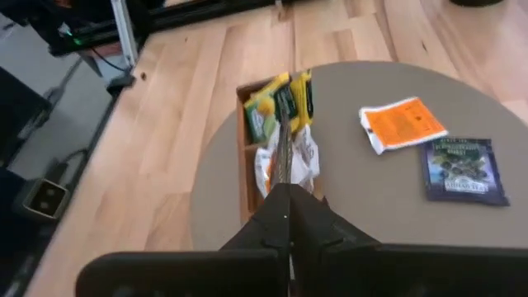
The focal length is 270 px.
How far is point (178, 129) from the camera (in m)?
0.413
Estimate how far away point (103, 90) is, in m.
0.533
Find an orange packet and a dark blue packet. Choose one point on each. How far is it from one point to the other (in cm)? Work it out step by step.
Orange packet: pixel (403, 124), depth ≈ 30.9 cm
Dark blue packet: pixel (464, 169), depth ≈ 26.3 cm
Difference across the image ≈ 6.3 cm
Depth difference = 30.9 - 26.3 = 4.6 cm
Distance = sqrt(difference across the image^2 + depth difference^2) = sqrt(6.3^2 + 4.6^2) = 7.8 cm
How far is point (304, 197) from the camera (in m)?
0.090
